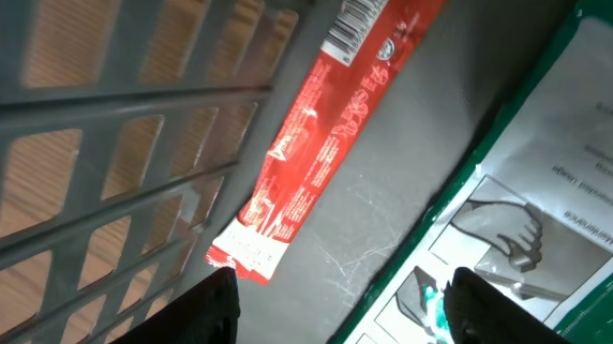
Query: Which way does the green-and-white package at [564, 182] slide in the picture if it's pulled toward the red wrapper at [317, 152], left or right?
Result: Left
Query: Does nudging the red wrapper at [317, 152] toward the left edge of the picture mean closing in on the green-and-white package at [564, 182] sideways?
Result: No
